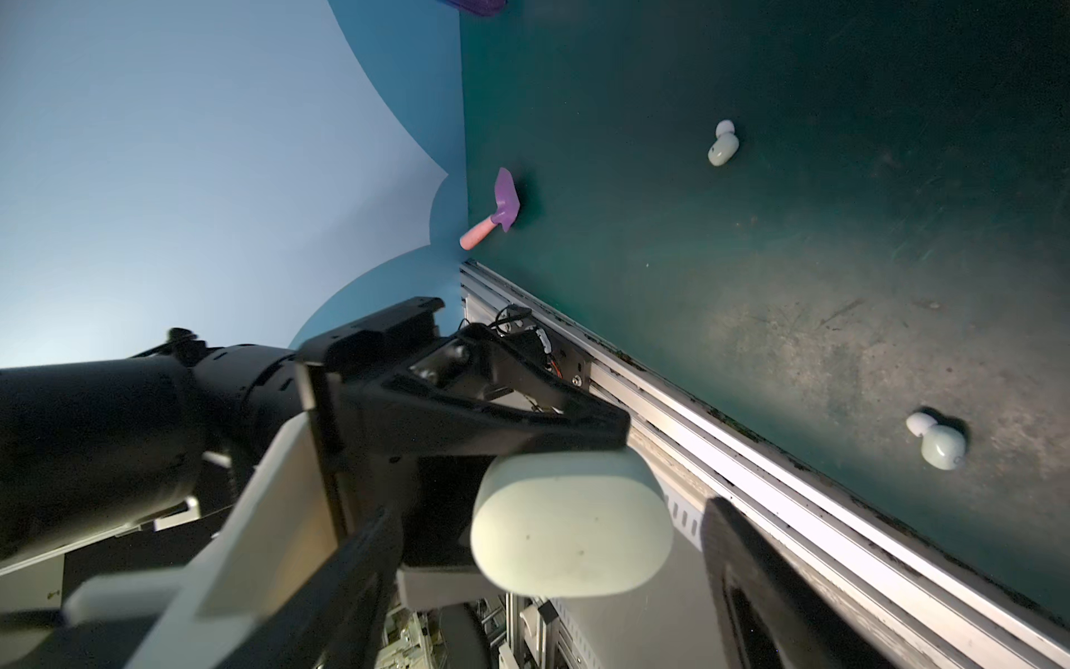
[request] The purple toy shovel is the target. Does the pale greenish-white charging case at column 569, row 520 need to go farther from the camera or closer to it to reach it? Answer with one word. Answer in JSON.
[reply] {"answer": "farther"}
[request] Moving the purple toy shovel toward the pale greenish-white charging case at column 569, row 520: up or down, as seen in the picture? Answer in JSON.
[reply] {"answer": "down"}
